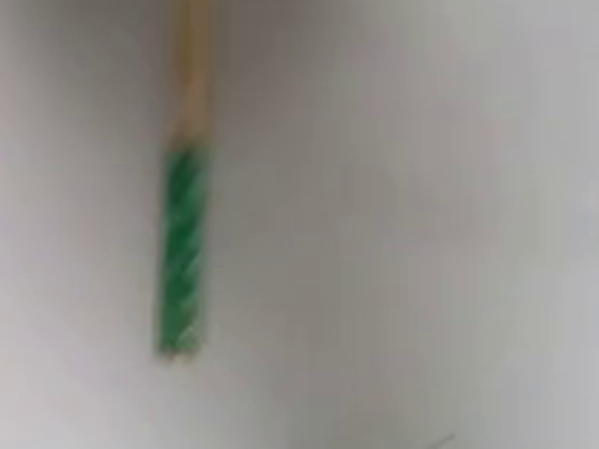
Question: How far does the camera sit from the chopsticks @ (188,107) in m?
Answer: 0.326

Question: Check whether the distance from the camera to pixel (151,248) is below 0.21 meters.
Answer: No.

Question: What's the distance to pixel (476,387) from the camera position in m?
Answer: 0.330

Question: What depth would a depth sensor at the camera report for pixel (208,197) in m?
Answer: 0.328

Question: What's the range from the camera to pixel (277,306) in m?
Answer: 0.330

